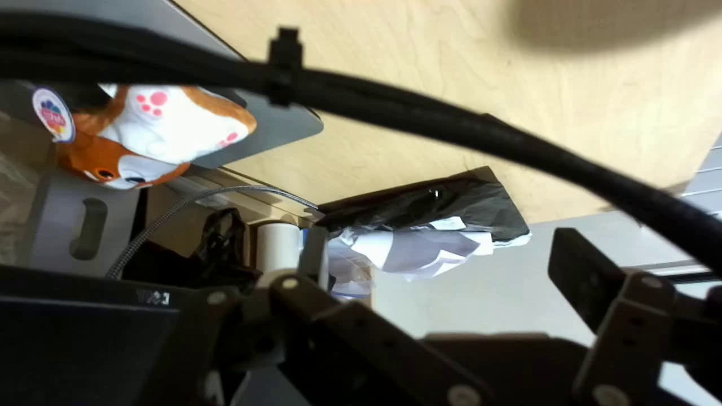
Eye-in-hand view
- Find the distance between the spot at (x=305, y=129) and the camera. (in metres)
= 0.380
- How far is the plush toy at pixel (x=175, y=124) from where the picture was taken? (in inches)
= 10.4
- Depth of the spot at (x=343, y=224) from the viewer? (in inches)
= 23.8
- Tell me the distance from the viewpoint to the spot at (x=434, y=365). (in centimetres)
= 7.6
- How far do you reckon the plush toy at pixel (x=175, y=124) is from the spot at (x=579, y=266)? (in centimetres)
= 24.1
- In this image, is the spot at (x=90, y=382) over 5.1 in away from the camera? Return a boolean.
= true
